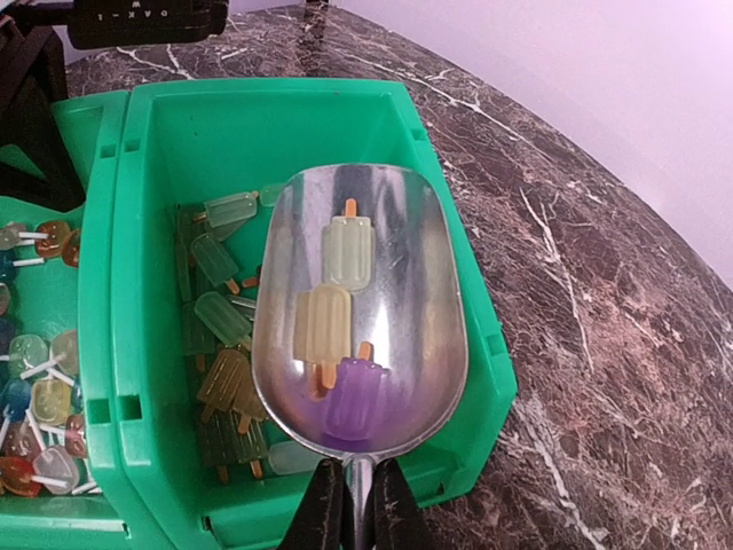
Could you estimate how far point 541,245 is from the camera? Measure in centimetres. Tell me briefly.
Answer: From the viewpoint of this photo, point 541,245 is 28 cm away.
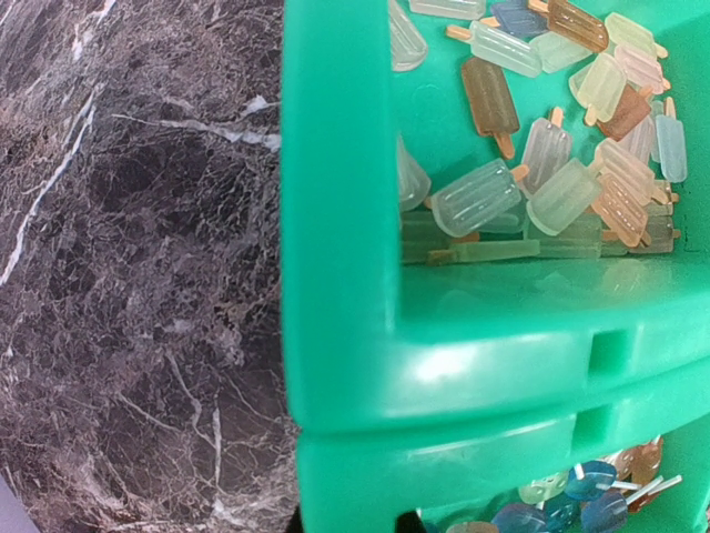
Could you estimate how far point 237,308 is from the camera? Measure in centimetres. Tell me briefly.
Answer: From the viewpoint of this photo, point 237,308 is 15 cm away.
